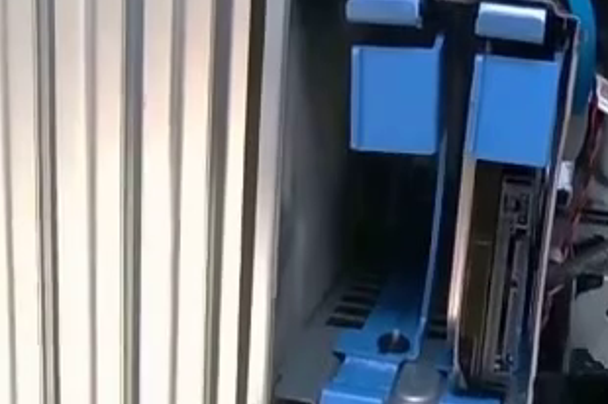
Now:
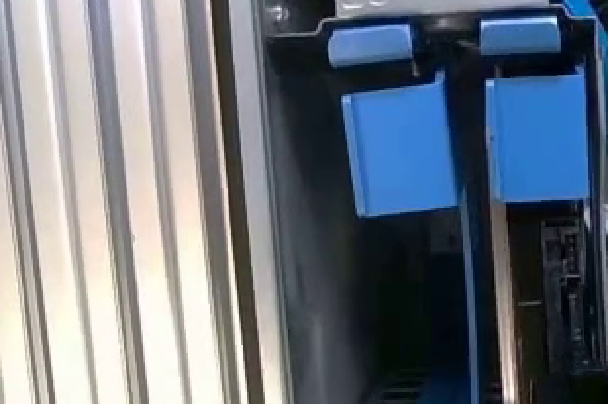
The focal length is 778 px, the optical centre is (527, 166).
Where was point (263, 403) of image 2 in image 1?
[251, 287]
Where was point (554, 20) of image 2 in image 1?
[542, 15]
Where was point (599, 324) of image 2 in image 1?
[536, 268]
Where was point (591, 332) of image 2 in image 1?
[531, 273]
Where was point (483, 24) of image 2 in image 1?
[482, 7]
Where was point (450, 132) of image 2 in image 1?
[439, 91]
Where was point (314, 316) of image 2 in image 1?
[301, 217]
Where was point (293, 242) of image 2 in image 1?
[292, 156]
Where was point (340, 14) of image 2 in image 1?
out of view
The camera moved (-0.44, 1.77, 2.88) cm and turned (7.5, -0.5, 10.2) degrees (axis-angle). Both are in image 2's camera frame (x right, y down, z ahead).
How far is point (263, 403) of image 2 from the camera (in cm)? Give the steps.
Match in image 1: (251, 287)
Lens distortion: small
Corrected for the turn = (251, 287) rotated by (-7.5, 0.5, -10.2) degrees = (285, 442)
Parallax in y = 442 - 403 = 39 px
Pixels from centre = 442 - 166 = 276 px
Depth = (focal length × move down - pixels from centre × move ahead) / parallax = (778 × 1.77 - 276 × 2.88) / 39 = (1377.06 - 794.88) / 39 = 582.18 / 39 = 14.9 cm
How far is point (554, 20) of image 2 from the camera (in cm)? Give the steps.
Match in image 1: (542, 15)
Lens distortion: small
Corrected for the turn = (542, 15) rotated by (-7.5, 0.5, -10.2) degrees = (531, 117)
Parallax in y = 117 - 20 = 97 px
Pixels from centre = 117 - 166 = -49 px
Depth = (focal length × move down - pixels from centre × move ahead) / parallax = (778 × 1.77 - (-49) × 2.88) / 97 = (1377.06 - (-141.12)) / 97 = 1518.18 / 97 = 15.7 cm
